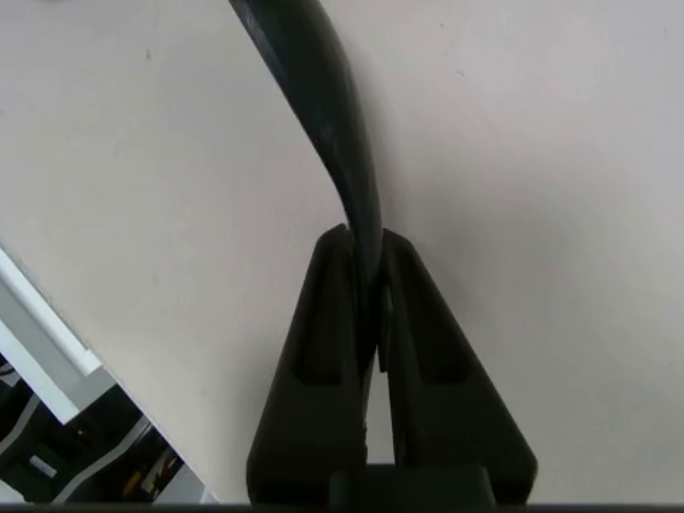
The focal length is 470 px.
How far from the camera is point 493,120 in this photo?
10.2 centimetres

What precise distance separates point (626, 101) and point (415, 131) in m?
0.049

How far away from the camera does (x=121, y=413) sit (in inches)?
27.13

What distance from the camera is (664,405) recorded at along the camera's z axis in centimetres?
11.0

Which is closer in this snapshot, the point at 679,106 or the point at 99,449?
the point at 679,106

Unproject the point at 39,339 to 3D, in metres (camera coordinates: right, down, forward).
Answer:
(-0.246, 0.068, 0.370)

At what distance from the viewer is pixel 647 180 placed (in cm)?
10.6

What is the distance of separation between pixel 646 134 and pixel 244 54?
0.299 feet

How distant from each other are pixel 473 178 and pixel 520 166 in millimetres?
11

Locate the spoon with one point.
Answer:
(322,106)

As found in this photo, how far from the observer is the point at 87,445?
667mm

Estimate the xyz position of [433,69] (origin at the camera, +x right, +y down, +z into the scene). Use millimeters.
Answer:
(20, -41, 101)

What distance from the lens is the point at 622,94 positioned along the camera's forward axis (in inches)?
4.12

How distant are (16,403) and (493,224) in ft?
2.588

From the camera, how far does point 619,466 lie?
4.35 inches

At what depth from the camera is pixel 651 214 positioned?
0.107m

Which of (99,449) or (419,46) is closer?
(419,46)
